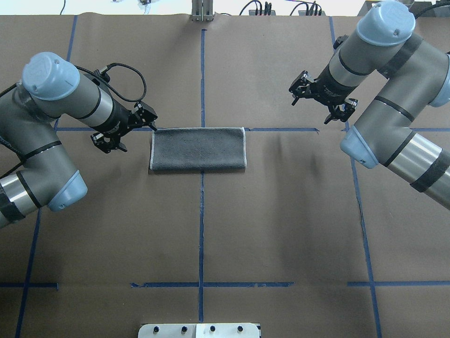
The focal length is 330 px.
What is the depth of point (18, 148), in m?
0.563
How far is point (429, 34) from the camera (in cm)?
102.1
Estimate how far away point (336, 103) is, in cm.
73.3
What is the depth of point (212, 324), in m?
0.717
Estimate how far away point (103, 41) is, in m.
0.997
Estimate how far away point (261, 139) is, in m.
0.889
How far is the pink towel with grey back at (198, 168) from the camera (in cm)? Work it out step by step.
Real size ≈ 24.7 cm
Edges: (151, 169), (246, 166)
Size in the image = √((246 - 151)² + (169 - 166)²) = 95 px
Depth = focal length · real size / size in the image = 330 · 24.7 / 95 = 85.8 cm
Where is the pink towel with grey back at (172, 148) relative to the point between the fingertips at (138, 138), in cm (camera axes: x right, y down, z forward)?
7.7, 2.1, 5.3
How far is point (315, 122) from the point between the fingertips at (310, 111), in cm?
9.7
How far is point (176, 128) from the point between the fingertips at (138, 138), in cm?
11.6
